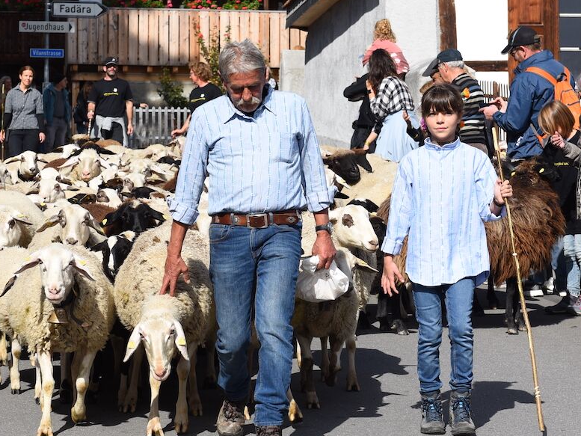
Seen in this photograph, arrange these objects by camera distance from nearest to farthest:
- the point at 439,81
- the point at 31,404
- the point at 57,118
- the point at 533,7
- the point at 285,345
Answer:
the point at 285,345, the point at 31,404, the point at 439,81, the point at 533,7, the point at 57,118

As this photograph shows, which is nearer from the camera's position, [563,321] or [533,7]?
[563,321]

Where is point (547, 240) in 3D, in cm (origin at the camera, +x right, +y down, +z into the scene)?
(205, 18, 1033)

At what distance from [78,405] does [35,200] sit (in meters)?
4.78

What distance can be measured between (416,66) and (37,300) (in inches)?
492

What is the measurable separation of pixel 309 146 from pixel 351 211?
2673mm

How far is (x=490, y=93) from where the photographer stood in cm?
1871

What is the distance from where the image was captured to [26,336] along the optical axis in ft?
23.9

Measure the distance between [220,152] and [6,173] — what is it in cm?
765

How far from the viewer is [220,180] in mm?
6396

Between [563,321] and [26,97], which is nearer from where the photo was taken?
[563,321]

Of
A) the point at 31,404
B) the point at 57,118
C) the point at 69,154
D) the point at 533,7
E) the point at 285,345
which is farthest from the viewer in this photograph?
the point at 57,118

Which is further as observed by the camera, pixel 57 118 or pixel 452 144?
pixel 57 118

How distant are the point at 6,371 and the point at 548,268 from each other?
4.68 metres

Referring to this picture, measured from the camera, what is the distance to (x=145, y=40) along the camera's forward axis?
113 feet

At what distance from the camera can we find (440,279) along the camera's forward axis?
22.3 ft

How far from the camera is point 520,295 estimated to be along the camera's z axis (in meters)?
7.87

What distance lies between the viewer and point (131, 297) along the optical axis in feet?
24.4

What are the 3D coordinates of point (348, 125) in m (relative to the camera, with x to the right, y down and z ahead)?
(1.07, -1.71, 23.64)

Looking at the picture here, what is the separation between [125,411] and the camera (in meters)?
7.47

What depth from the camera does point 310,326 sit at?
25.3ft

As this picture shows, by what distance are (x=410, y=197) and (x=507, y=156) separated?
432 centimetres

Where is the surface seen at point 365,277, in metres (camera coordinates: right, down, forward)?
(0.52, 0.42, 9.02)
